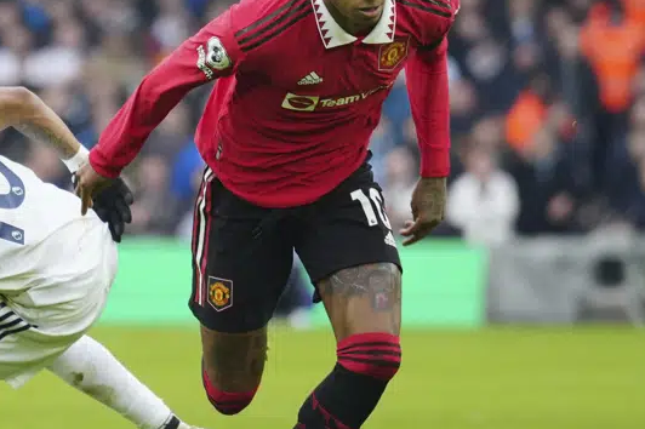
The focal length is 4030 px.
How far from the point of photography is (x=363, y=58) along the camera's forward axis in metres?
14.2

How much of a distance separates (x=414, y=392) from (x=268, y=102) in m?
15.3

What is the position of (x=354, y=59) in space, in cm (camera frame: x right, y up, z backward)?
(11, 54, -1417)

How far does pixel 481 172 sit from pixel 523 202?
3.02 feet

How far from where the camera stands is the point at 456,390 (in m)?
29.8

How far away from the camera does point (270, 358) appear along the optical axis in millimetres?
34519

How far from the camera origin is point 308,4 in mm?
13907

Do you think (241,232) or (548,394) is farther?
(548,394)

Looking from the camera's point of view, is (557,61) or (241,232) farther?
(557,61)

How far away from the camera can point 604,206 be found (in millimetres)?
44075

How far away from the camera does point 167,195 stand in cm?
4434

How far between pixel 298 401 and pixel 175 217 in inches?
650

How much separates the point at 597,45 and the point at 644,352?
391 inches

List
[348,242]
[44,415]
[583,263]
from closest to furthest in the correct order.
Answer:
[348,242] < [44,415] < [583,263]

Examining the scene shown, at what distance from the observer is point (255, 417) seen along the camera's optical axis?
26.2 m

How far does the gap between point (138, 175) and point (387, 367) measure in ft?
101

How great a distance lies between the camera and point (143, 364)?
3314 cm

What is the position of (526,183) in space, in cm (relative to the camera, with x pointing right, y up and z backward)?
(222, 34, -4383)

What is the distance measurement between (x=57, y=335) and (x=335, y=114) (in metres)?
1.29

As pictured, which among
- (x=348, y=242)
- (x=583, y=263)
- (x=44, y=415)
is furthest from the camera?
(x=583, y=263)

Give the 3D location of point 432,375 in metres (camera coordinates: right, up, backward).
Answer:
(0.88, -1.28, -32.15)

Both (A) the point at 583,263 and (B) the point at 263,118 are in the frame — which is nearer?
(B) the point at 263,118

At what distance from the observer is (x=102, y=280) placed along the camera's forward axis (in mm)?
14769
